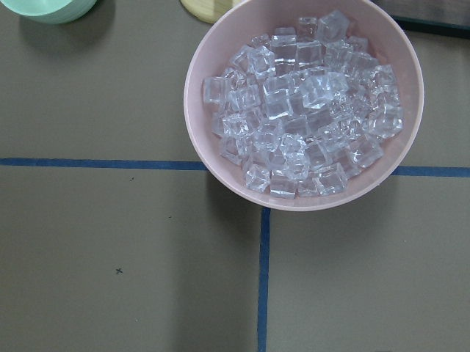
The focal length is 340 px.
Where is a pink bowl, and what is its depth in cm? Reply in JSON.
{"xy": [255, 17], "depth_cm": 32.7}
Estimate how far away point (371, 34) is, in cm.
31.5
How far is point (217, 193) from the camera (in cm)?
39.0
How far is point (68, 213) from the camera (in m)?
0.411
